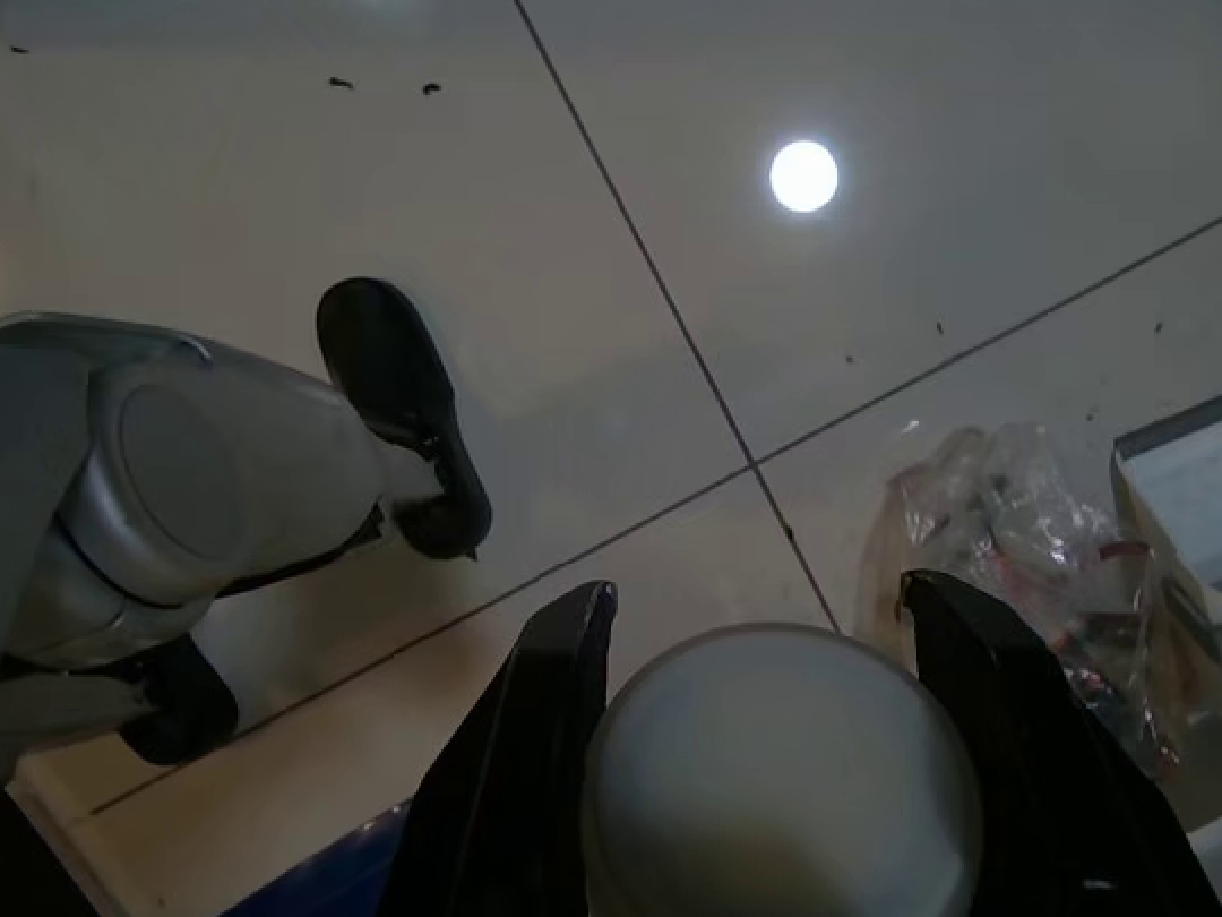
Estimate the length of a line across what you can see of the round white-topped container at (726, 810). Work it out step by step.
Real size ≈ 3.6 cm
Opposite edges: (582, 810), (980, 810)
Apparent size = 980 - 582 = 398 px
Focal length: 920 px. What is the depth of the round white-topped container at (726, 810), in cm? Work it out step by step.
Depth = focal length * real size / apparent size = 920 * 3.6 / 398 = 8.3 cm
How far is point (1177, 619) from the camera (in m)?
0.537
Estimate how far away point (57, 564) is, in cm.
22.1
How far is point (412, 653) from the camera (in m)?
0.603
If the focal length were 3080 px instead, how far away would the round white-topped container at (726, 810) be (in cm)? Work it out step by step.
Depth = focal length * real size / apparent size = 3080 * 3.6 / 398 = 27.9 cm
